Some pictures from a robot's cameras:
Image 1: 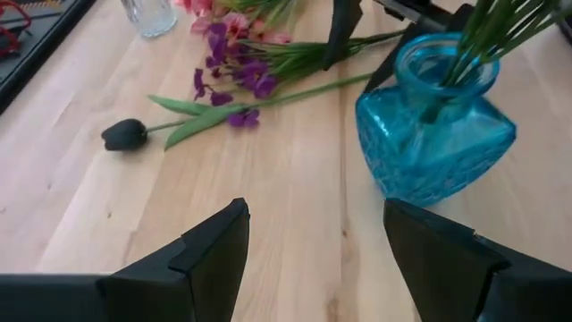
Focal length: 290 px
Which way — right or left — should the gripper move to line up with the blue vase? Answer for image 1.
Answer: right
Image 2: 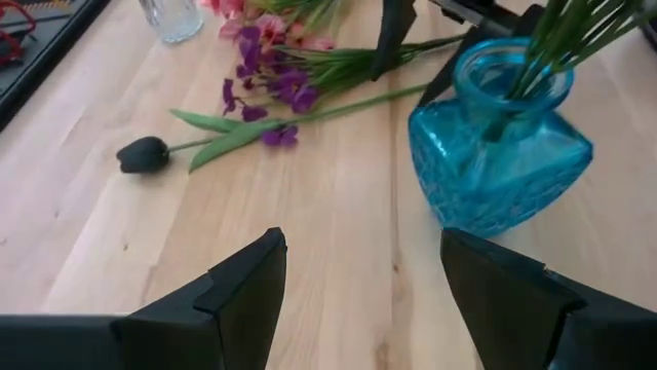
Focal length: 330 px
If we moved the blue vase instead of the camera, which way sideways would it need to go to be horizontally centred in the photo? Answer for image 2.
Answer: left
